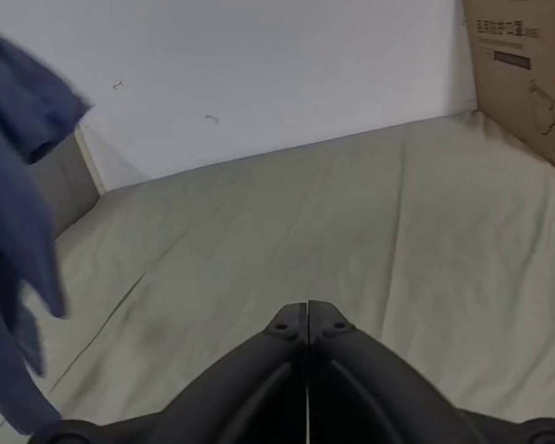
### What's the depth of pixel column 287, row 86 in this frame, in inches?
42.3 inches

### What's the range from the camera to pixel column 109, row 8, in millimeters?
992 millimeters

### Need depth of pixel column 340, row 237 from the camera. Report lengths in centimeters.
62.5 centimeters

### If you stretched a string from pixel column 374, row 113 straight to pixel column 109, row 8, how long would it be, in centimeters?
102.8 centimeters

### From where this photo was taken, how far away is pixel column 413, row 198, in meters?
0.658 meters

